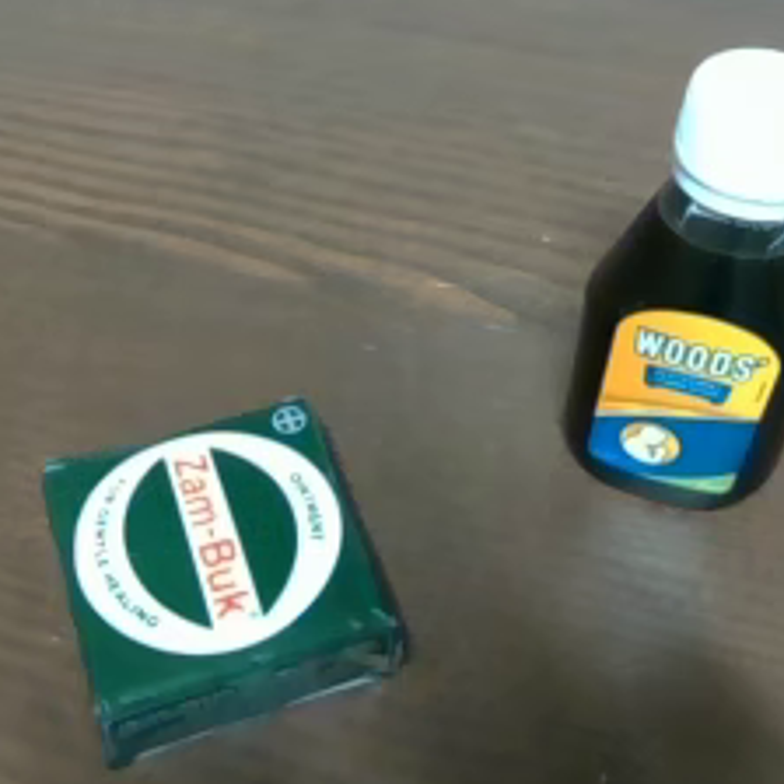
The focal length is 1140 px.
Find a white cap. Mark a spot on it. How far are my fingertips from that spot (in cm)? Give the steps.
Where the fingertips would meet: pixel (377, 695), depth ≈ 9.5 cm
White cap: pixel (768, 103), depth ≈ 21.4 cm
Ahead = object depth - fingertip depth = 21.4 - 9.5 = 11.9 cm
Right of the fingertips ≈ 7.3 cm
Down from the fingertips ≈ -7.0 cm
Total distance = √(ahead² + right² + down²) = √(11.9² + 7.3² + (-7.0)²) = 15.6 cm
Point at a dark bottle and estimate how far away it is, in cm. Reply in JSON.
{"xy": [705, 295], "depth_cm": 23.6}
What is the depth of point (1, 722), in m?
0.238
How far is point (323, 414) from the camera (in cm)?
30.1
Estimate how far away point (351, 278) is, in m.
0.338
